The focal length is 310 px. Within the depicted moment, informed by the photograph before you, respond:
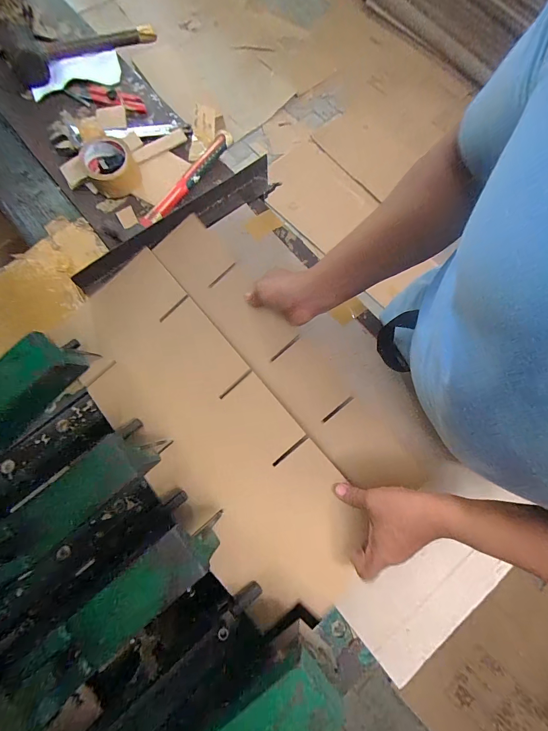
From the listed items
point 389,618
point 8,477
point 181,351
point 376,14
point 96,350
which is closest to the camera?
point 389,618

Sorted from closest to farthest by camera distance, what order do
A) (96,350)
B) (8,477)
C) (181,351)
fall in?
(8,477), (96,350), (181,351)

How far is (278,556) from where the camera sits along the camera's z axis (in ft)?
1.552

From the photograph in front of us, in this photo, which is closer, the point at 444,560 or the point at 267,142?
the point at 444,560

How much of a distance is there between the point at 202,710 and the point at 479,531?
386 mm

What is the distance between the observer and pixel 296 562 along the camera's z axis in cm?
47.1

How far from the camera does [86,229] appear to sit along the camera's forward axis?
0.616 meters

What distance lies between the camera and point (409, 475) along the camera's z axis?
501mm

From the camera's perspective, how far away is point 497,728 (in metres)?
1.126

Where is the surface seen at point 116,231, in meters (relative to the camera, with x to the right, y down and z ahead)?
(-0.303, -0.258, 0.606)

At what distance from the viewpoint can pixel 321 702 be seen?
0.320 meters

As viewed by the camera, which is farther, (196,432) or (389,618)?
(196,432)

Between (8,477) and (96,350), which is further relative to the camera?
(96,350)

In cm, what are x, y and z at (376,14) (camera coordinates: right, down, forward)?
(54.7, -186.9, 167.5)

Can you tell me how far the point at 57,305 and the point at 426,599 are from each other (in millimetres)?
790

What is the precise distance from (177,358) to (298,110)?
1947 mm

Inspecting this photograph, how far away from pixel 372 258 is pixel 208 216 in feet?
1.123

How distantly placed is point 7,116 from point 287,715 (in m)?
1.229

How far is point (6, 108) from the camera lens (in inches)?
29.30

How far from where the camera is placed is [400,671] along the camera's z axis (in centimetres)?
44.7

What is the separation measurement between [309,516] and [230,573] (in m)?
0.141

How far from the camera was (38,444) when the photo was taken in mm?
537

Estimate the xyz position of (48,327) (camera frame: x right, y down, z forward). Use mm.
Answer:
(-429, -73, 598)
